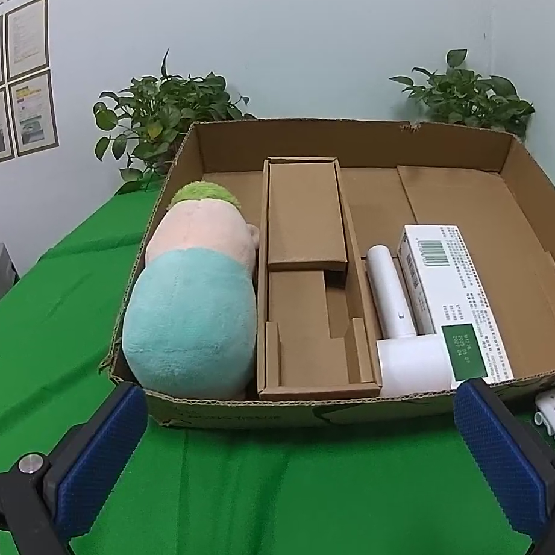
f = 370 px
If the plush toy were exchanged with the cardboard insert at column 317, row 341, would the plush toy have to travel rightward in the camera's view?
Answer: Yes.
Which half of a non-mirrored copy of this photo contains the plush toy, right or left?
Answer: Left.
